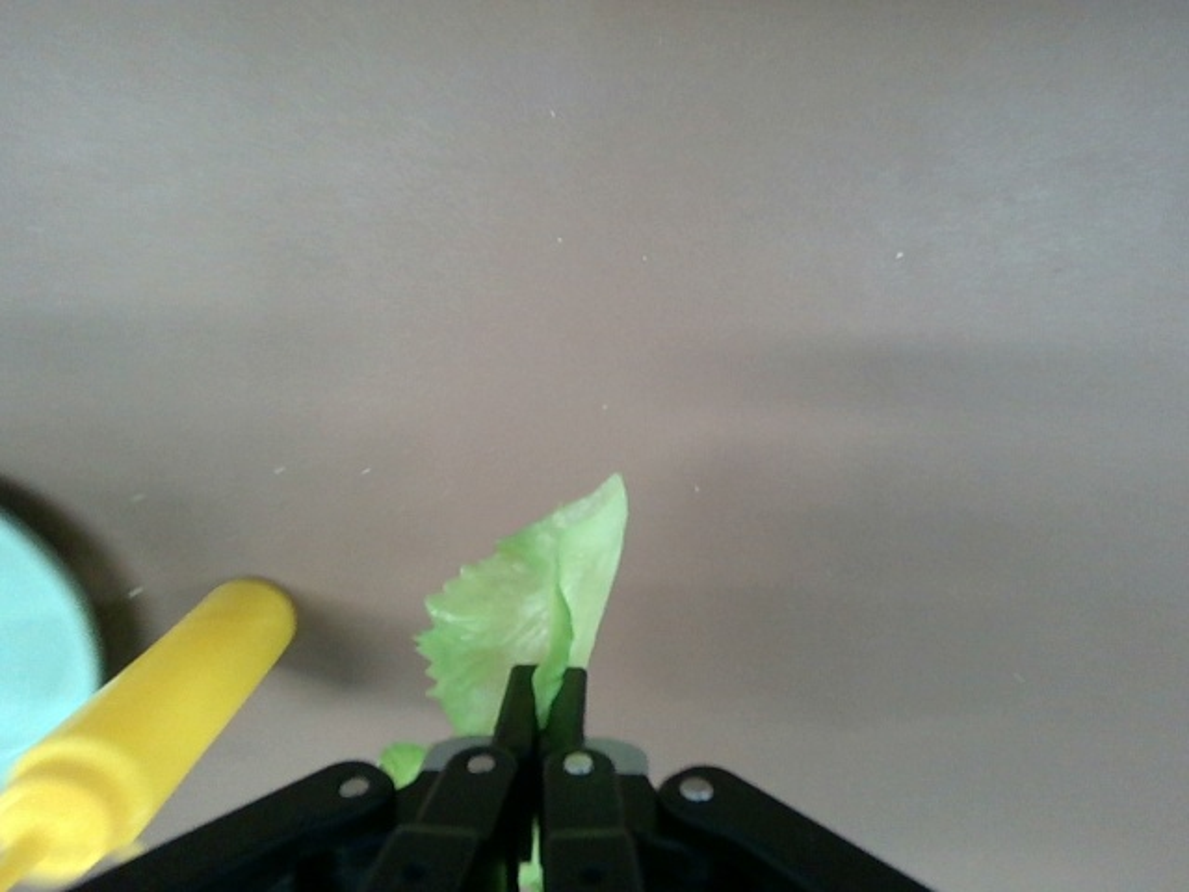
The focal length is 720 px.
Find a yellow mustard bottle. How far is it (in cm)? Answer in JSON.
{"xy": [145, 723], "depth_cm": 26.3}
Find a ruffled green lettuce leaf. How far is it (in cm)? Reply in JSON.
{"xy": [545, 591], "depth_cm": 17.1}
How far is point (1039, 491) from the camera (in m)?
0.369
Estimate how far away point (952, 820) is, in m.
0.422
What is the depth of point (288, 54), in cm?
30.9
